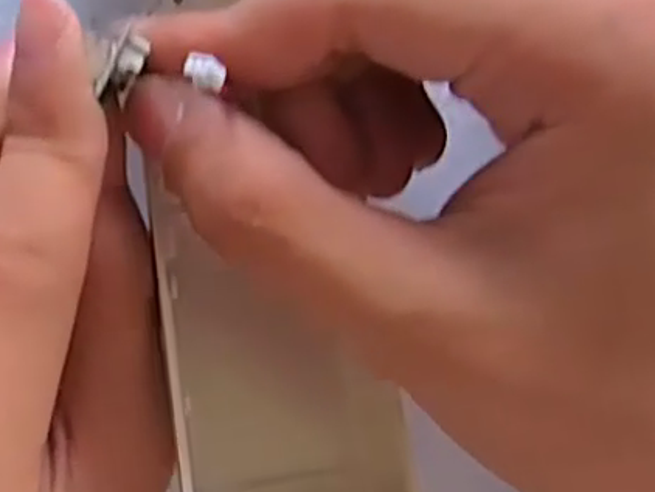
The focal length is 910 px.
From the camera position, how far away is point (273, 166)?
13.7 cm

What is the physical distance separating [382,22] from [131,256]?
0.059 m

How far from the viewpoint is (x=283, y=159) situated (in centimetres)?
13.9

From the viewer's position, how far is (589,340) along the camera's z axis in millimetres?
136

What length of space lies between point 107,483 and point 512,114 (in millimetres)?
90

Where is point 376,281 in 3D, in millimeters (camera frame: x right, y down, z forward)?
(7, 5, 135)

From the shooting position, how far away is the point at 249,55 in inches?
5.48

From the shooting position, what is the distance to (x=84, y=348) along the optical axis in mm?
154

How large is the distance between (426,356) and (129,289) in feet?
0.171

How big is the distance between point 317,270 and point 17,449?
49 mm

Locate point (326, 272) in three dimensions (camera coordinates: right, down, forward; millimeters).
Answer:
(0, 4, 135)

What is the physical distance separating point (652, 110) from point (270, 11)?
5.7cm

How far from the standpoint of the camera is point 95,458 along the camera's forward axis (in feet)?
0.508

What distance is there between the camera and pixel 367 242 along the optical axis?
0.137 meters

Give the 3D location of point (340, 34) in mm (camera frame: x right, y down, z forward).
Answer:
(2, -32, 135)

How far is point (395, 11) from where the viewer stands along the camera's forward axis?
132 mm

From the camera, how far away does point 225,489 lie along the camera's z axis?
0.542 ft
